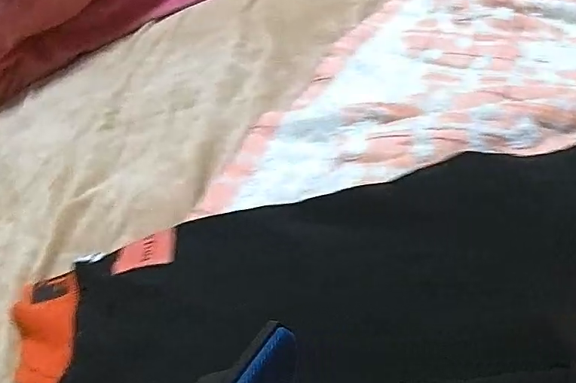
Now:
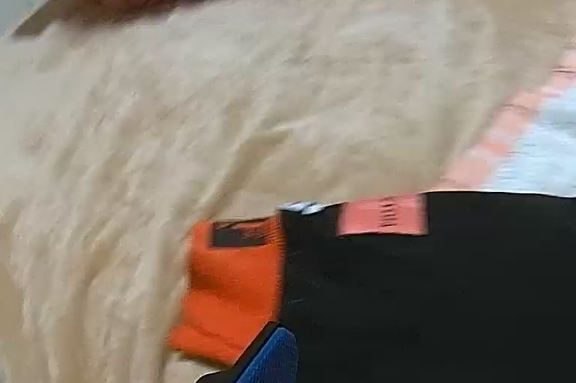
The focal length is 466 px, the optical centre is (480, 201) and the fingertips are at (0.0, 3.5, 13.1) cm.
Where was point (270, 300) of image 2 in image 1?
[68, 337]
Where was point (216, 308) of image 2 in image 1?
[35, 349]
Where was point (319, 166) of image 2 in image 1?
[113, 219]
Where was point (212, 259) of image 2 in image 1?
[31, 312]
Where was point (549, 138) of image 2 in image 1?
[288, 149]
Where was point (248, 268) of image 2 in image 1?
[54, 314]
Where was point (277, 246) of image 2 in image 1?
[73, 293]
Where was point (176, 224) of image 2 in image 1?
[18, 290]
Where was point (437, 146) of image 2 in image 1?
[197, 180]
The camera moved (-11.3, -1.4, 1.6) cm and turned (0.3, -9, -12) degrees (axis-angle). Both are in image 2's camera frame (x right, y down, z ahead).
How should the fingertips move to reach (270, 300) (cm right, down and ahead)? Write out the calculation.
Same point in image 1: (68, 337)
Lens distortion: too large to triangulate
Depth ≈ 18.6 cm
Right of the camera ≈ -9.2 cm
Down from the camera ≈ 4.4 cm
From the fingertips = (right, down, depth) - fingertips = (-9.2, 4.4, 18.6) - (0.0, 3.5, 13.1) = (-9.2, 0.9, 5.5) cm
Between the fingers? no
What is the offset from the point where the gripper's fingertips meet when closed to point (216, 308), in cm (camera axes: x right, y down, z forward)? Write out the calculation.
Same point in image 1: (35, 349)
Lens distortion: too large to triangulate
Depth ≈ 18.1 cm
Right of the camera ≈ -11.9 cm
Down from the camera ≈ 4.8 cm
From the fingertips = (right, down, depth) - fingertips = (-11.9, 4.8, 18.1) - (0.0, 3.5, 13.1) = (-11.9, 1.3, 5.0) cm
Between the fingers? no
